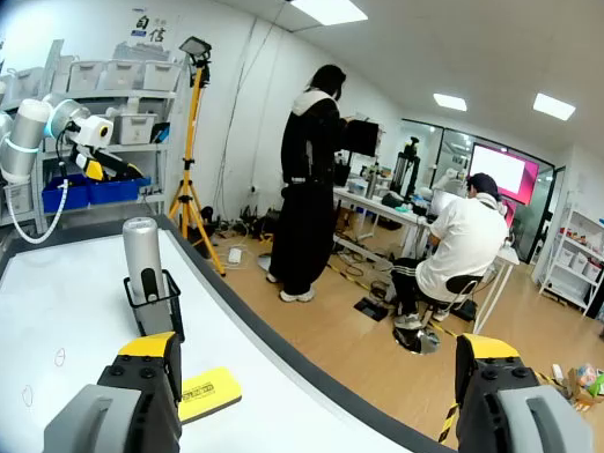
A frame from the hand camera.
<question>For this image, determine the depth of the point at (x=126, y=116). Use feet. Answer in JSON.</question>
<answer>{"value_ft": 4.2}</answer>
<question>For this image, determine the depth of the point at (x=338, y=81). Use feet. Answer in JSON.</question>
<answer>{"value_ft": 4.5}</answer>
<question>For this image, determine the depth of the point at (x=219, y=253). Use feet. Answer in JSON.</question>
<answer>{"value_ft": 7.2}</answer>
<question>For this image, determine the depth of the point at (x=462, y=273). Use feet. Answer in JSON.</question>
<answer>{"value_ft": 3.5}</answer>
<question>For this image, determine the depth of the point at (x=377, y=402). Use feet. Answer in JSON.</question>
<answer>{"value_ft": 3.2}</answer>
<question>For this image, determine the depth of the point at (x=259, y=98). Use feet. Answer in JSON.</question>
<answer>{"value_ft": 8.6}</answer>
